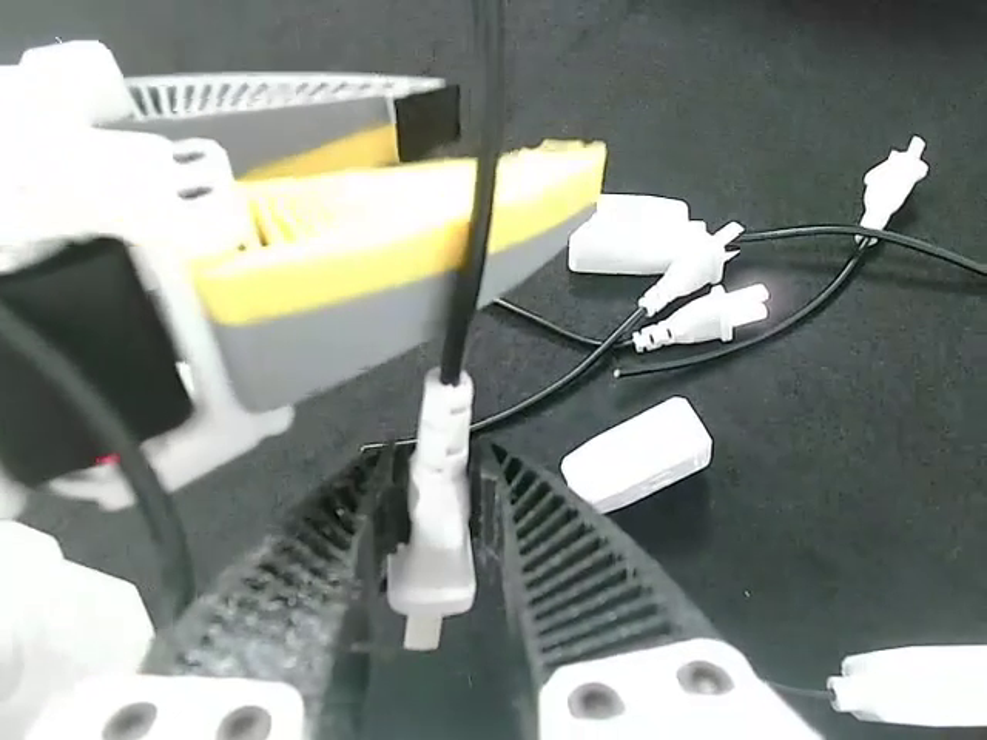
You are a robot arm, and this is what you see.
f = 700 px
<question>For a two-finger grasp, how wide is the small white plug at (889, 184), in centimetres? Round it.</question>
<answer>About 2 cm.</answer>
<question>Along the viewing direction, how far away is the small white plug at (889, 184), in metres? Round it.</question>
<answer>About 0.30 m.</answer>
